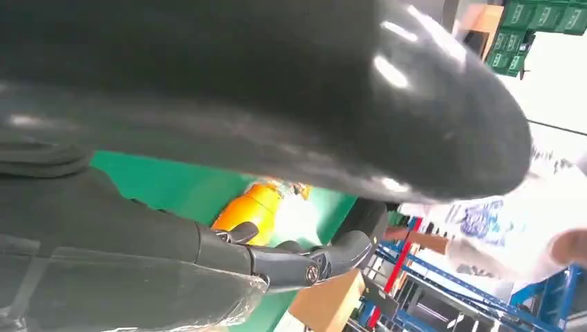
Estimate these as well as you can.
### the depth at the orange bottle at <253, 207>? Reply in plain English.
The orange bottle at <253, 207> is at a depth of 41 cm.

### What's the length of the vector from the spot at <315, 239> to the orange bottle at <253, 207>? Reply in plain English.
The segment joining the spot at <315, 239> and the orange bottle at <253, 207> has a length of 44 cm.

### In this image, is the spot at <218, 216> over 50 cm away from the camera?
no

### Which of the spot at <392, 250> and the spot at <290, 302> is at the greater distance from the camera? Reply in plain English.
When the spot at <392, 250> and the spot at <290, 302> are compared by camera distance, the farther is the spot at <392, 250>.

### How far from the camera would you say the spot at <339, 290> is? Reply in plain English.
From the lens, the spot at <339, 290> is about 85 cm away.

### The spot at <320, 239> is less than 34 cm from camera, true?
no

### Could you estimate how far the spot at <319, 317> is from the camera? Reply in plain English.
The spot at <319, 317> appears at a camera distance of 83 cm.

